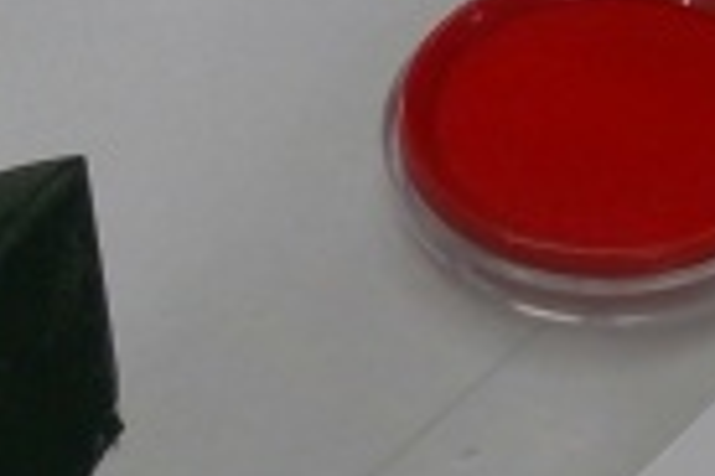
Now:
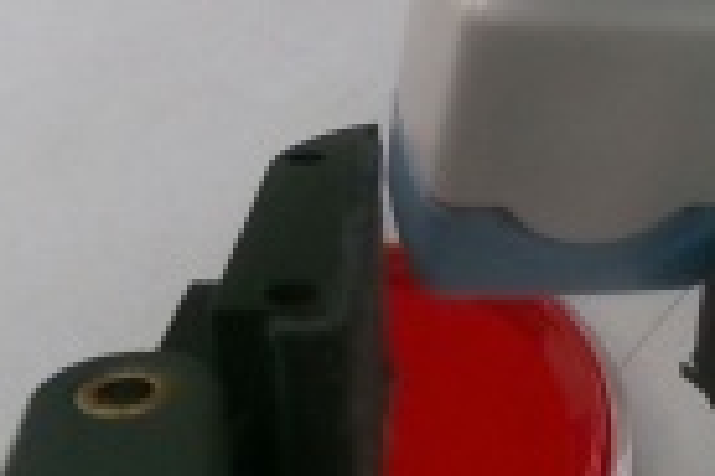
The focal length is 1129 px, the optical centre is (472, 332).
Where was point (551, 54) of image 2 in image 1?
out of view
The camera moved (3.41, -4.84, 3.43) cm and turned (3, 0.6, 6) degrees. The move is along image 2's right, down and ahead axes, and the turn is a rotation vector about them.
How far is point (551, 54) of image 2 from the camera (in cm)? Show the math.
Match in image 1: out of view, so can't triangulate
Estimated depth: about 8.9 cm
